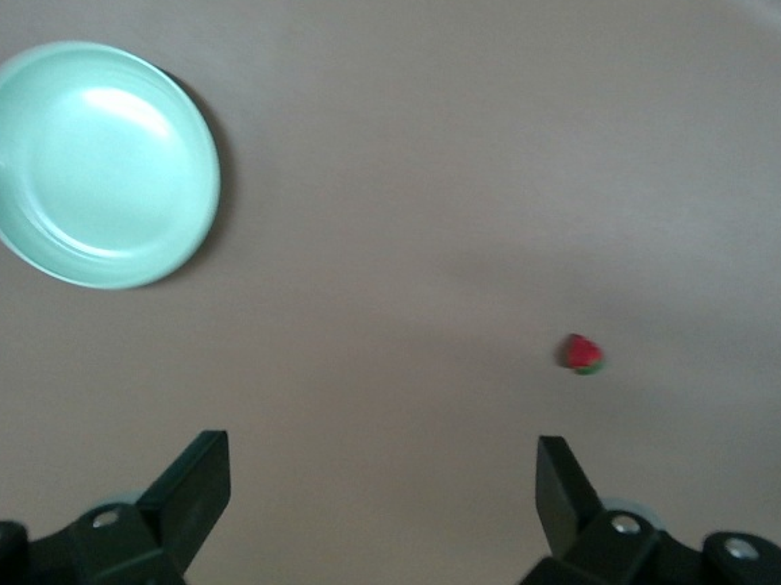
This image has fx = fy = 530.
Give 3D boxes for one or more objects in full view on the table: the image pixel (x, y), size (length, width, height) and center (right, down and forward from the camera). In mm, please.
red strawberry: [581, 354]; [37, 32, 21]; [183, 61, 492] mm

